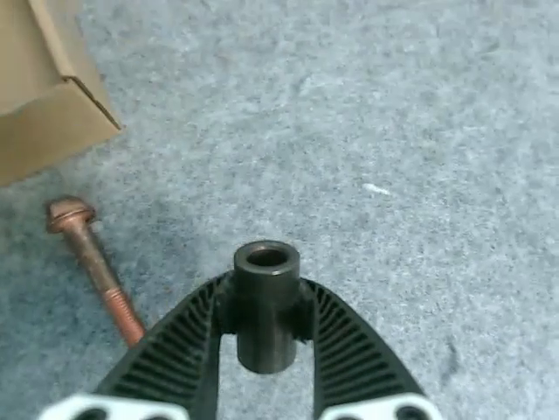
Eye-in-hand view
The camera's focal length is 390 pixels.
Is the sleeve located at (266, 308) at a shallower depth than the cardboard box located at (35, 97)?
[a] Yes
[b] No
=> a
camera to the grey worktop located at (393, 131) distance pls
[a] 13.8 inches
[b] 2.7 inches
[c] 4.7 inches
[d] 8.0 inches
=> d
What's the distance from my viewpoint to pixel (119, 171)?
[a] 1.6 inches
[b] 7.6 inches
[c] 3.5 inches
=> b
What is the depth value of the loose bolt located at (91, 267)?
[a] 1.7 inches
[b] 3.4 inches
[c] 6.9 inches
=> c
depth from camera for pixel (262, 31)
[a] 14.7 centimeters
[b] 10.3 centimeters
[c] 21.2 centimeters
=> c
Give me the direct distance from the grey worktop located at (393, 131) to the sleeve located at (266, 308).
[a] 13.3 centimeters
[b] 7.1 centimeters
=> a
